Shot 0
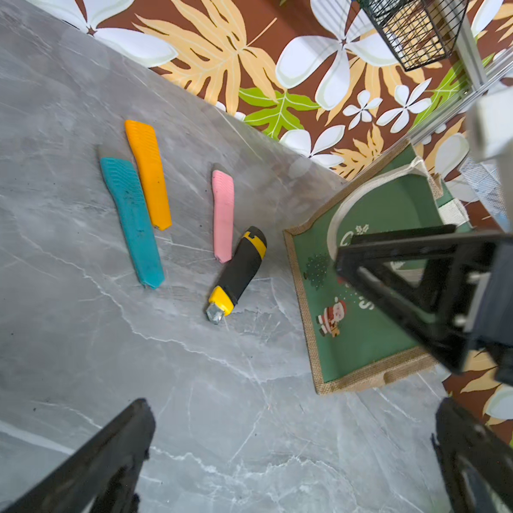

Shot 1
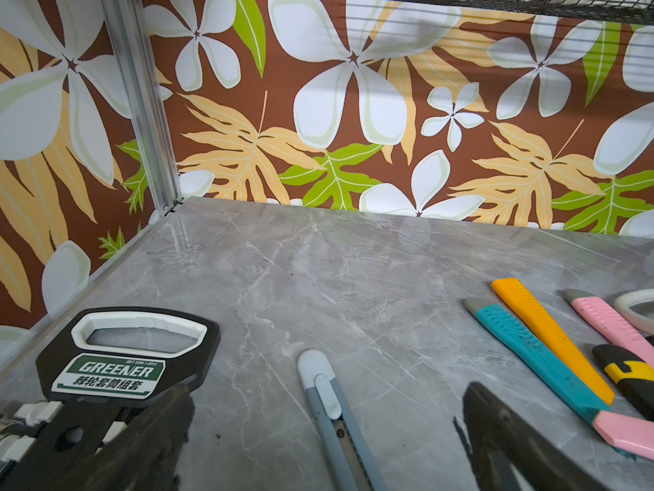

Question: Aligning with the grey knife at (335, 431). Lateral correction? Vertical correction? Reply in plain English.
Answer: The sideways and vertical offset from the gripper's axis to the grey knife at (335, 431) is 7 mm right and 116 mm down.

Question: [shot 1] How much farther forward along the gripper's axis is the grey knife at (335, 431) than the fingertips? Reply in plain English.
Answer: Depth-wise, along the approach, the grey knife at (335, 431) lies in front of the fingers by 60 mm.

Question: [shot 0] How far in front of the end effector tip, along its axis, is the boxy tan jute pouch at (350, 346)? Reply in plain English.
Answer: Measured along the approach axis, the fingertips are short of the boxy tan jute pouch at (350, 346) by 222 mm.

